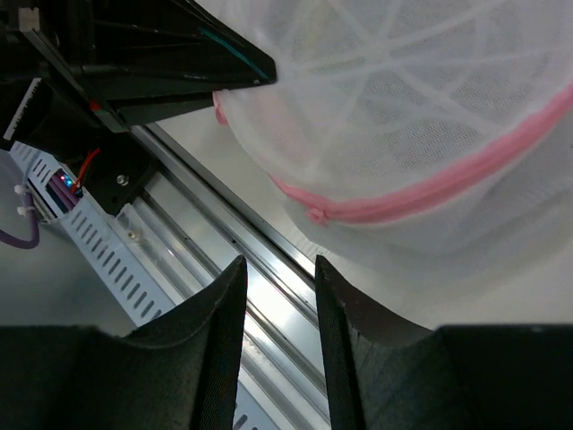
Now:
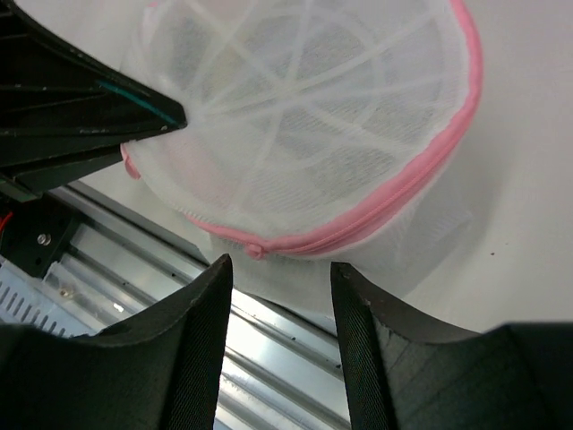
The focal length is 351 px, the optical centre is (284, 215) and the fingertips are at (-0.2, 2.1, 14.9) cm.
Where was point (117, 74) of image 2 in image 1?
[218, 23]
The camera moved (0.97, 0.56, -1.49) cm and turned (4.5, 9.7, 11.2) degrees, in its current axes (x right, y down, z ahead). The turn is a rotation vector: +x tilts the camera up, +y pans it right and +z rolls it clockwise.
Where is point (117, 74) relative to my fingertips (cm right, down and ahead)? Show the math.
In image 1: (218, 23)
Lens distortion: small
Corrected for the turn = (218, 23) rotated by (-4.5, -9.7, -11.2) degrees = (123, 70)
Disparity in x = 123 − 117 = 6 px, too small to triangulate
Estimated depth ≈ 15.4 cm
Right of the camera = (x − centre x) × depth ÷ focal length = (117 − 284) × 15.4 ÷ 351 = -7.3 cm
Down from the camera = (y − centre y) × depth ÷ focal length = (74 − 215) × 15.4 ÷ 351 = -6.2 cm
Offset = (right, down, depth) − fingertips = (-7.3, -6.2, 15.4) − (-0.2, 2.1, 14.9) = (-7.1, -8.3, 0.5) cm
Between the fingers? no
